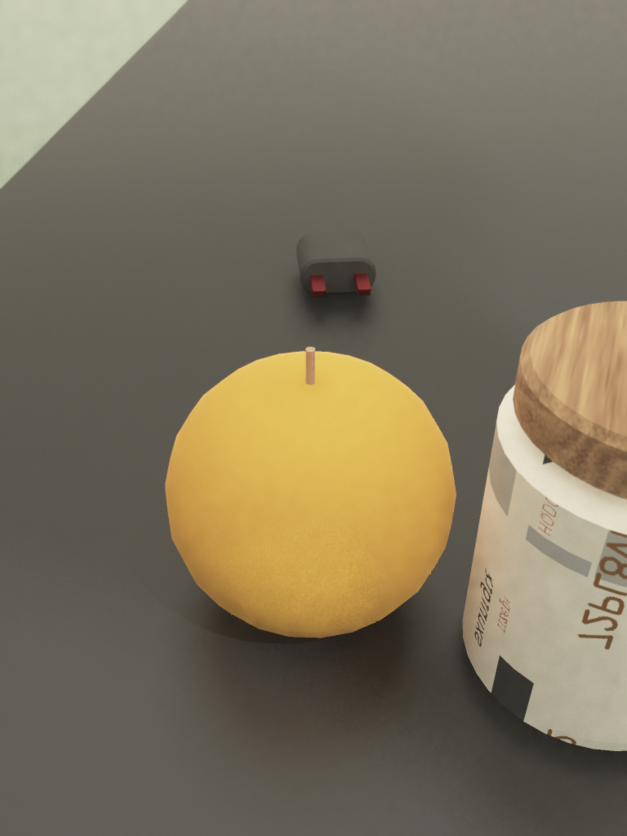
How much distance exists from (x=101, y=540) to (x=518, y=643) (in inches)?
5.62

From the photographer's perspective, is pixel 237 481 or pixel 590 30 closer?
pixel 237 481

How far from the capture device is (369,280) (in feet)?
1.342

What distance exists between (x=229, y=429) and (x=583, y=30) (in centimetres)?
87.0

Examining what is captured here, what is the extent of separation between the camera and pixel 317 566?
199 mm

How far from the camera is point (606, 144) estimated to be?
59.6 centimetres

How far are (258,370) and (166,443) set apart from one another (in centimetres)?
10.5

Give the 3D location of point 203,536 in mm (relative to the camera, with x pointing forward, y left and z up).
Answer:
(208, 28, -30)

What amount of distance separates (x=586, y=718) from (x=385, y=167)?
17.01 inches

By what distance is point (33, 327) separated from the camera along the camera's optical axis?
38.6 cm

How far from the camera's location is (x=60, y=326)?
1.269ft

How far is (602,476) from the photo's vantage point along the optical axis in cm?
16.5

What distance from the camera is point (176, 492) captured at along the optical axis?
0.216 m

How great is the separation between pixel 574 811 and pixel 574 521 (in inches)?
3.22

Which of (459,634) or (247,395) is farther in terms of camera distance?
(459,634)

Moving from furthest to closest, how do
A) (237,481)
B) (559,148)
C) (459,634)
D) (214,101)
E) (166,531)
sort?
(214,101)
(559,148)
(166,531)
(459,634)
(237,481)

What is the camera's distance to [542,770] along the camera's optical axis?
0.210 m

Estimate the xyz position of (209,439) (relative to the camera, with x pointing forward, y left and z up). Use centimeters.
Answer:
(21.1, 2.7, -0.6)

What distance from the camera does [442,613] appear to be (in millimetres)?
250

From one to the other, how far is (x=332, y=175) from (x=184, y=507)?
1.256 ft

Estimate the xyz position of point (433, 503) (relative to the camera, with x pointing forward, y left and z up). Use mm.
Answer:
(211, -31, -22)

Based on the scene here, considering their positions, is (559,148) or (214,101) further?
(214,101)

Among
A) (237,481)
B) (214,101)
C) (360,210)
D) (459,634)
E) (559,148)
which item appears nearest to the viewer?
(237,481)
